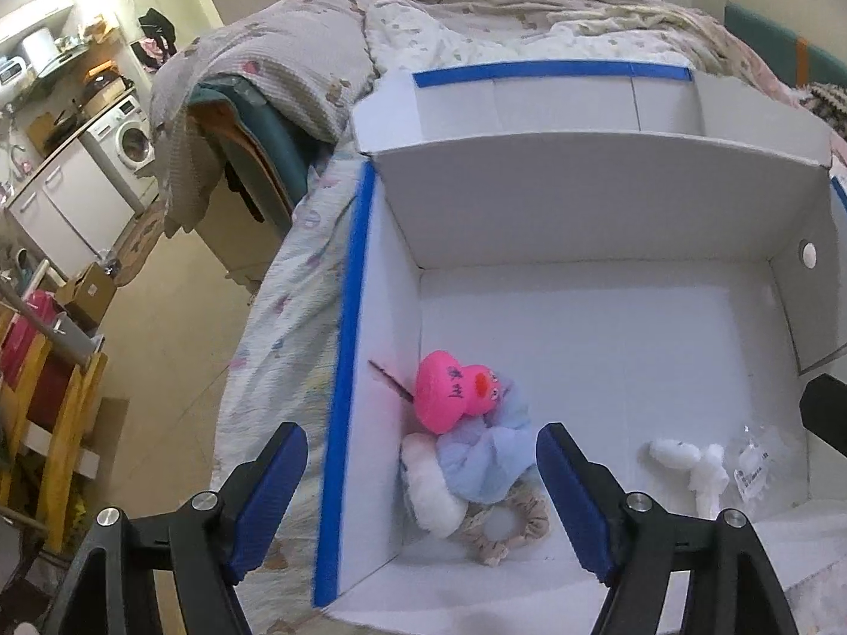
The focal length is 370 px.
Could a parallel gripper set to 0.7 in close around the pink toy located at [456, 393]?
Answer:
no
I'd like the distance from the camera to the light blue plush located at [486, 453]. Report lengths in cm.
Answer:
~17.8 cm
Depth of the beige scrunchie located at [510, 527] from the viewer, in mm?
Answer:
~199 mm
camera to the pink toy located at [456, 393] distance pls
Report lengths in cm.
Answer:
~18.5 cm
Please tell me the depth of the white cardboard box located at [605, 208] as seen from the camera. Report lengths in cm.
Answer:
~20.8 cm
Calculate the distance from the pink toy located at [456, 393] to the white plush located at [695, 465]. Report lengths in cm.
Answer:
~16.3 cm
